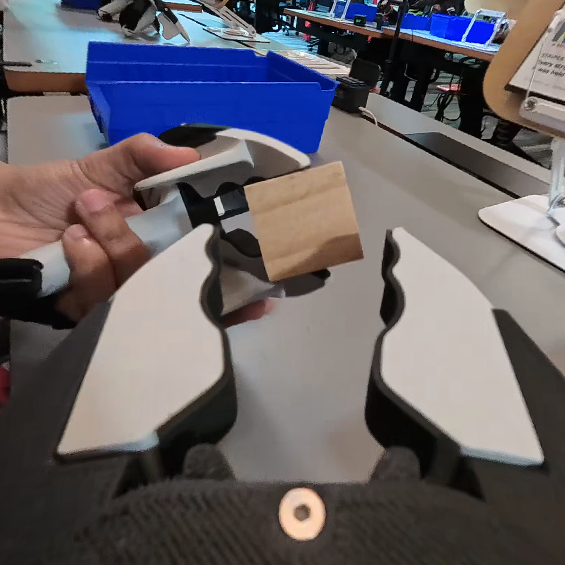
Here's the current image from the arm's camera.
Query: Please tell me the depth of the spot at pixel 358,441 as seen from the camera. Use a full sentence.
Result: Measured from the camera, the spot at pixel 358,441 is 226 mm away.
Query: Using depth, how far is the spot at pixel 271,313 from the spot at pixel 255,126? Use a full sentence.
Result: The vector from the spot at pixel 271,313 to the spot at pixel 255,126 has a length of 293 mm.
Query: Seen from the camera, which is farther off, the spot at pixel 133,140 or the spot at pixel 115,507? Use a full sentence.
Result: Of the spot at pixel 133,140 and the spot at pixel 115,507, the more remote from the camera is the spot at pixel 133,140.
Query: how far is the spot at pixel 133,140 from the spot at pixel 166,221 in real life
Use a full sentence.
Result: The vector from the spot at pixel 166,221 to the spot at pixel 133,140 has a length of 45 mm.
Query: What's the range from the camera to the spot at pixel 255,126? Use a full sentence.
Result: In camera coordinates, the spot at pixel 255,126 has a depth of 479 mm.
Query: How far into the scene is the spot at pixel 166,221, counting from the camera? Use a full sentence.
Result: The camera sees the spot at pixel 166,221 at a depth of 214 mm.
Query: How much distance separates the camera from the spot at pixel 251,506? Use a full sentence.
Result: The distance from the camera to the spot at pixel 251,506 is 54 mm.
